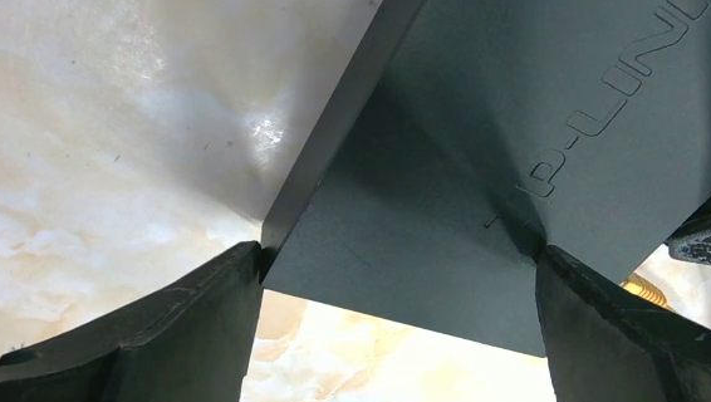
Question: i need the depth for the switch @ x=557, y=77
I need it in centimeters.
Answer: The depth is 11 cm.

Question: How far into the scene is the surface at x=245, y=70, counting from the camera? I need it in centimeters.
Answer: 13 cm.

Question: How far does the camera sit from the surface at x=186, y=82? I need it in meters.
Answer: I'd estimate 0.13 m.

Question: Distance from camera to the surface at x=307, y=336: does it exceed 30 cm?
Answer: No

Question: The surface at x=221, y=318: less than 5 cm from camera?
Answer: No

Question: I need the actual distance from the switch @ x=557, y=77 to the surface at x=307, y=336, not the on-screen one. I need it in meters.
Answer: Just about 0.13 m.

